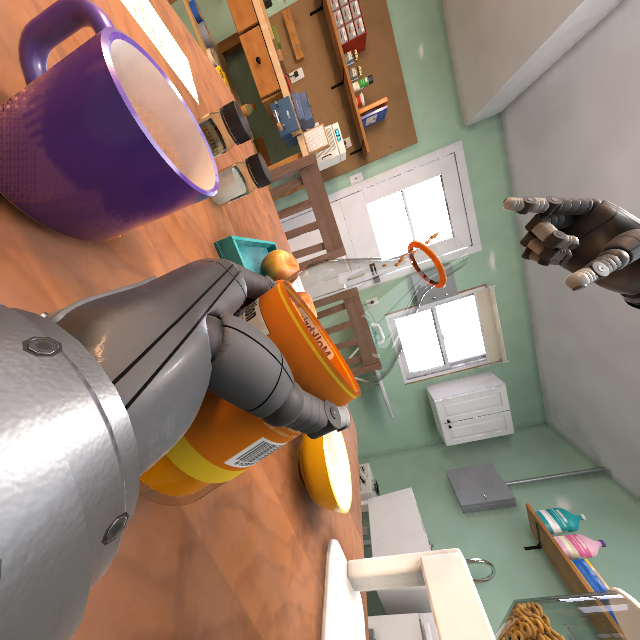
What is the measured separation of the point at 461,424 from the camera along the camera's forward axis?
2.363m

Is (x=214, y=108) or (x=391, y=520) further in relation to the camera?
(x=391, y=520)

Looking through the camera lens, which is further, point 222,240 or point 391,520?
point 391,520

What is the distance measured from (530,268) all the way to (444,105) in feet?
5.028

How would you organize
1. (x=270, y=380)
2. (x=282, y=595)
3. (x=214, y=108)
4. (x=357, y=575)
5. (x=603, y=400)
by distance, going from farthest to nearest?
(x=603, y=400)
(x=214, y=108)
(x=357, y=575)
(x=282, y=595)
(x=270, y=380)

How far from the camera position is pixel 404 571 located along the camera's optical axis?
0.374 metres

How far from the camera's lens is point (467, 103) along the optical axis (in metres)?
1.815

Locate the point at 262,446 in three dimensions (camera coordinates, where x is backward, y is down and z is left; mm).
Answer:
(-119, 63, 29)

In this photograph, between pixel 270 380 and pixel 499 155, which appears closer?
pixel 270 380

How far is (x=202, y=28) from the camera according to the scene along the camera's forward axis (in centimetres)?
150.3

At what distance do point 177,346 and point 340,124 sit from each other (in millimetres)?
2554

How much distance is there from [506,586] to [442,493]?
682 millimetres

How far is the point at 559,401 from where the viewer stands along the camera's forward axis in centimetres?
224.9

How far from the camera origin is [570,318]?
1.839 metres

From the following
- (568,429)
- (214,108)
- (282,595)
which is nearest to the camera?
(282,595)

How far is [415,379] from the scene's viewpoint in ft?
8.431

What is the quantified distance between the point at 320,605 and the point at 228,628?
0.206 meters

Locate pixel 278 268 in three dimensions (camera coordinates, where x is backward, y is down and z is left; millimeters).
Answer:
(-421, -91, 73)

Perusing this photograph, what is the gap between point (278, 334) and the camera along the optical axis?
109 millimetres

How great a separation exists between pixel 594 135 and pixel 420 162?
1.020m

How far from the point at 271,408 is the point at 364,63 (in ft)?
9.004

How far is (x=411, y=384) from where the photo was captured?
2.594m

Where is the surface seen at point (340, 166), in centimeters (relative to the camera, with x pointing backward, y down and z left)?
(-208.4, -133.9, -17.9)
